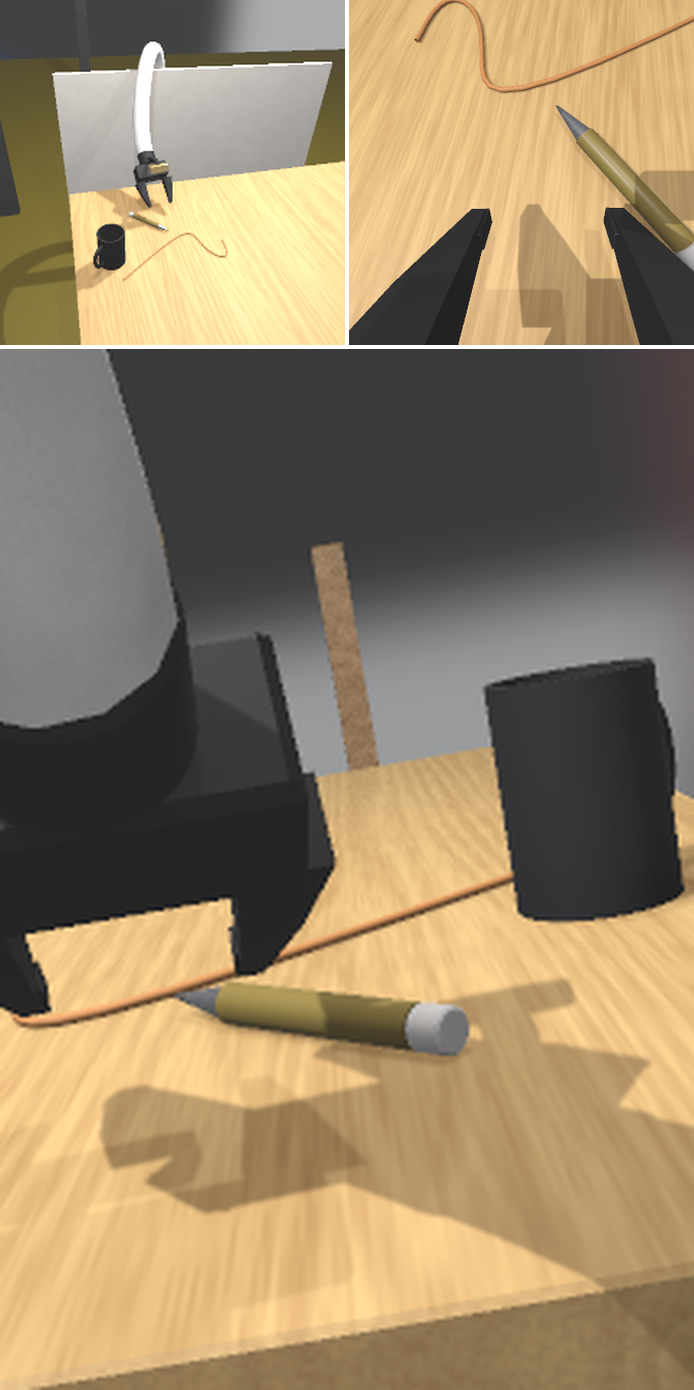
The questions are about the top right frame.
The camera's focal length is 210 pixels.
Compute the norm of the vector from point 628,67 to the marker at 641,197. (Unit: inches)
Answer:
Around 5 inches, point to point.
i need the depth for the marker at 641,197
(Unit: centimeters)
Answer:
It's 13 centimeters away.
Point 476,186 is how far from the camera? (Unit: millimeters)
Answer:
It's about 161 millimeters away.
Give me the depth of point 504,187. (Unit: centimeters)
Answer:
About 16 centimeters.
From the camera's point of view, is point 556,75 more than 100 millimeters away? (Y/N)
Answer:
Y
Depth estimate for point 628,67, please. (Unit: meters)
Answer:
About 0.18 meters from the camera.
